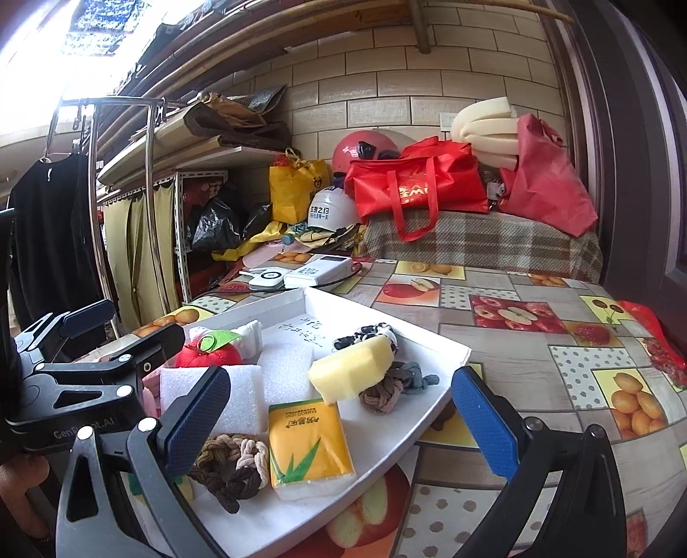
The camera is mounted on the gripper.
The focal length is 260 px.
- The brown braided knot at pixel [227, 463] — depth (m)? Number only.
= 0.139
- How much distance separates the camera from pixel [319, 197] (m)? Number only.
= 0.901
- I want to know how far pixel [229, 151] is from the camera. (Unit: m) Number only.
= 0.719
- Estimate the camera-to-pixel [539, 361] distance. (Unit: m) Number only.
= 0.241
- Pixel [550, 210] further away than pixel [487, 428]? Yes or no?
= yes
